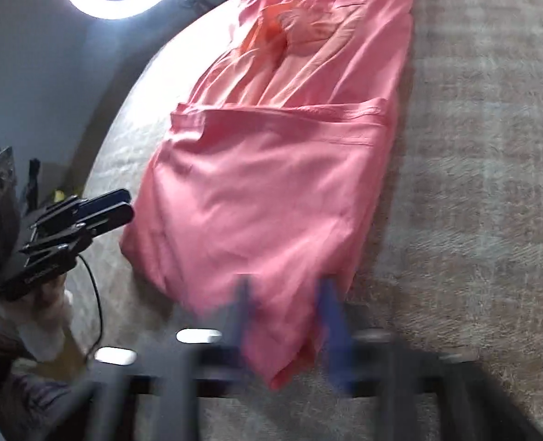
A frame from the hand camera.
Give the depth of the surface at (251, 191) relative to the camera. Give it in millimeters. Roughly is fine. 159 millimeters.
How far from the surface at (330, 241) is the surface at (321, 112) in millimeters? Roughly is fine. 73 millimeters.
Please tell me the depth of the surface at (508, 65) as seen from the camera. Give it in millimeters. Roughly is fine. 95 millimeters.
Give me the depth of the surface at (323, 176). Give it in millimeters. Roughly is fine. 137 millimeters.
